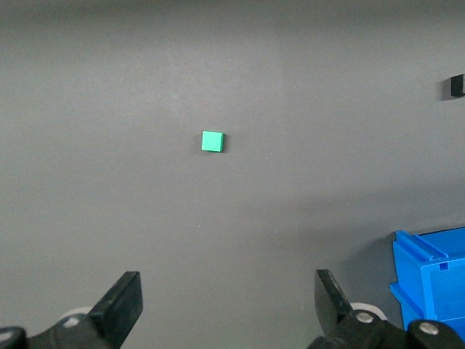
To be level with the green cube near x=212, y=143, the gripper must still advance 41 cm.
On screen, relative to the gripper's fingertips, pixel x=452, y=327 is lower.
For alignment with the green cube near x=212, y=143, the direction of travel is left.
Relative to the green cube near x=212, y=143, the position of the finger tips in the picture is lower.
